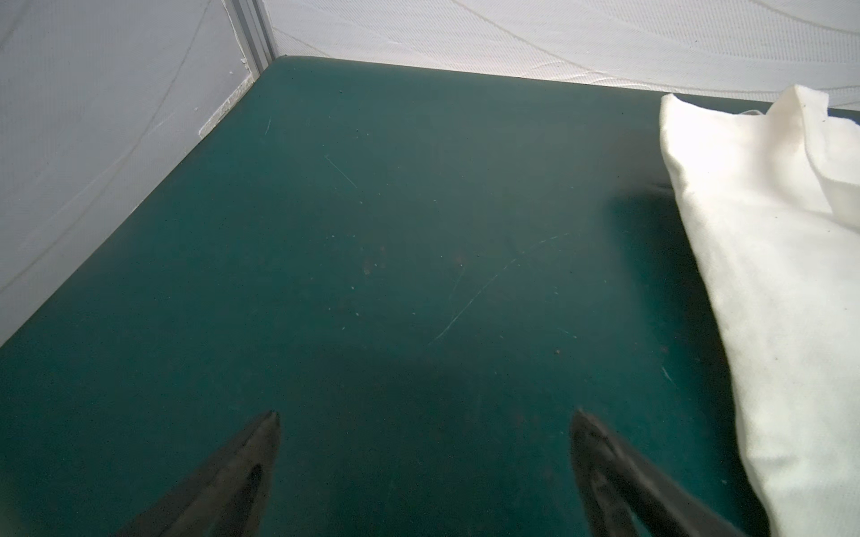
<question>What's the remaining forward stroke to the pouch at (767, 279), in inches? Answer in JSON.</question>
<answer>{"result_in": 2.7}</answer>
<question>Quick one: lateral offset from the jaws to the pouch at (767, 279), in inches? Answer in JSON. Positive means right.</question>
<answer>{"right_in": 6.8}</answer>
